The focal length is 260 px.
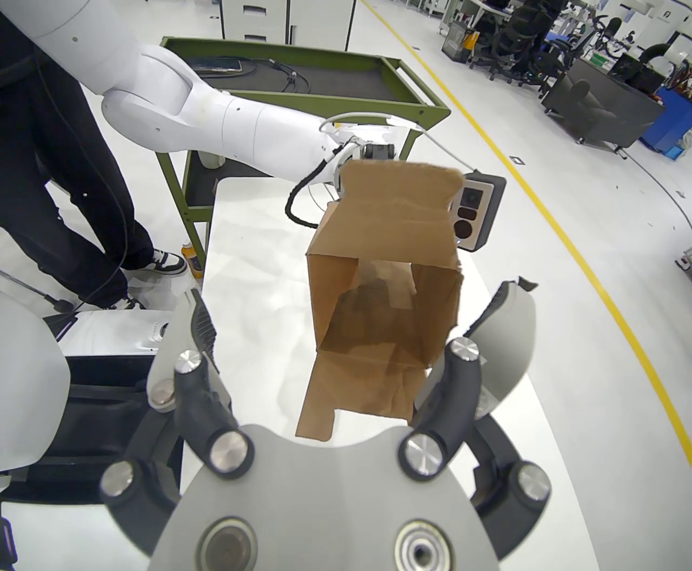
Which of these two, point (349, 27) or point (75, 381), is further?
point (349, 27)

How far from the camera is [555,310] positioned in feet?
4.314

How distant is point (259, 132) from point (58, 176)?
0.665 m

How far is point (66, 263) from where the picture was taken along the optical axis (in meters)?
0.638

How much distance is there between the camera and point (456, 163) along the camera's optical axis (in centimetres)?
185.3

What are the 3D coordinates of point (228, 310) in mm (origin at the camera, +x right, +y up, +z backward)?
(-198, -72, -472)

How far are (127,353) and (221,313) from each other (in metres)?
0.350

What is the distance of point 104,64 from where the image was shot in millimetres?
261

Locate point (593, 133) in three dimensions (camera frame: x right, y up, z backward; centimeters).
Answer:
(269.3, 142.2, -247.8)

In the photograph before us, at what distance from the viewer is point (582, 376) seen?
44.67 inches

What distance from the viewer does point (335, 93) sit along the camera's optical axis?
694 mm

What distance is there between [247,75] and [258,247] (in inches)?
19.30

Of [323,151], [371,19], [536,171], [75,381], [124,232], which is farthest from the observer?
[371,19]

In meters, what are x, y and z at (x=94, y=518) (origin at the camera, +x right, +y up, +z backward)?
(-0.473, -0.488, -0.436)

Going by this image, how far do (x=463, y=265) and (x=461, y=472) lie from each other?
0.400m

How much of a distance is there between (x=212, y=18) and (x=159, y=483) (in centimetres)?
366.2

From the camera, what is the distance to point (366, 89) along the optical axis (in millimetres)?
735

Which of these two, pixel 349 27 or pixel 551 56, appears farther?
pixel 551 56

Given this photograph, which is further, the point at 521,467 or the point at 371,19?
the point at 371,19

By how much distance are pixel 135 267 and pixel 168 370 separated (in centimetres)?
110.2

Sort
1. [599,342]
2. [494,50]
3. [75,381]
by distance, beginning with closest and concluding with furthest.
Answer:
[75,381] < [599,342] < [494,50]

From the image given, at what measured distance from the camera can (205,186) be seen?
0.768 meters

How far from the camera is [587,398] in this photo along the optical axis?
1.080 metres
